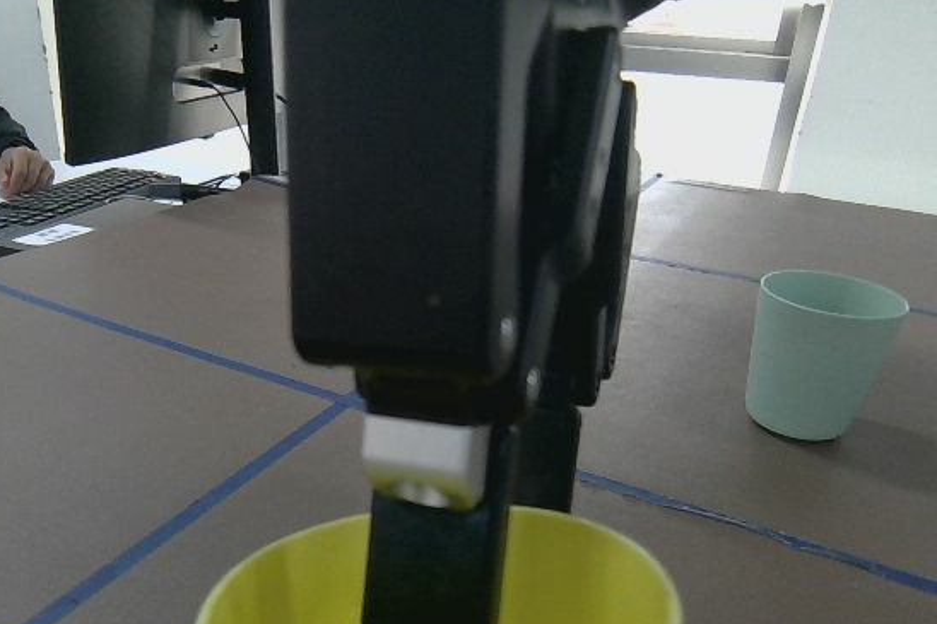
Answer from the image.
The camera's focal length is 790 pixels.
At what distance from the camera does the green cup at pixel column 825, row 327 appear (centimeters)? Leave out the unit.

42.2

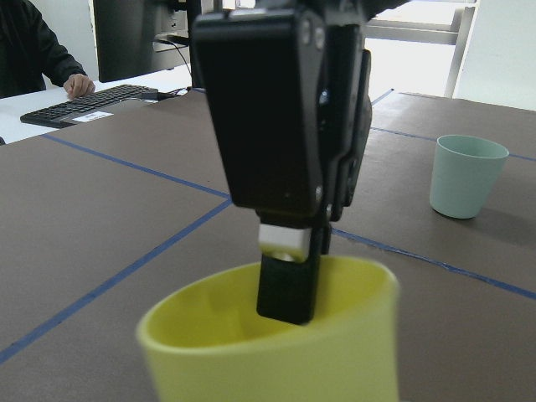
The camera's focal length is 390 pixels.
At what distance from the camera does the yellow cup at pixel column 213, row 351 appear (centimeters)? Leave out the unit.

9.6

